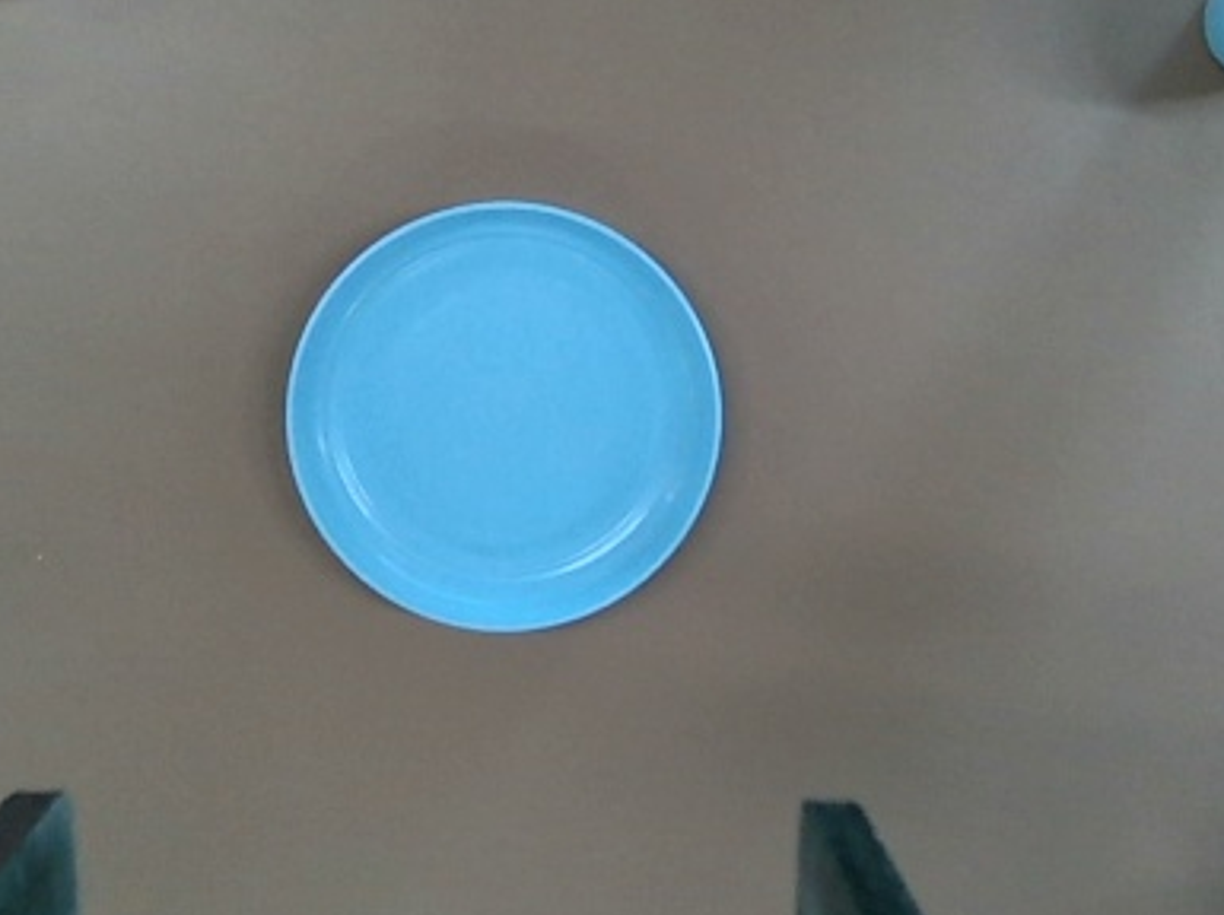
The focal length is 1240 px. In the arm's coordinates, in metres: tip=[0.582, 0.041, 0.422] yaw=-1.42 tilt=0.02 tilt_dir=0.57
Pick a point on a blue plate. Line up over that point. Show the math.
Blue plate: at (503, 414)
Spot straight below the gripper: (505, 423)
Offset right in the picture ≈ 0.000 m
Offset up in the picture ≈ 0.004 m
Picture right, in the arm's axes = (cos(yaw), sin(yaw)) = (cos(-1.42), sin(-1.42)) = (0.150, -0.989)
Picture up, in the arm's axes = (-sin(yaw), cos(yaw)) = (0.989, 0.150)
Move = offset right × picture right + offset up × picture up = 0.000 × (0.150, -0.989) + 0.004 × (0.989, 0.150) = (0.004, 0.001) m
Target = tip + move = (0.582, 0.041) + (0.004, 0.001) = (0.586, 0.042) m
Distance to move = √(0.004² + 0.001²) = 0.004 m
Already lined up (within 0.02 m)? 0.004 < 0.02, so yes
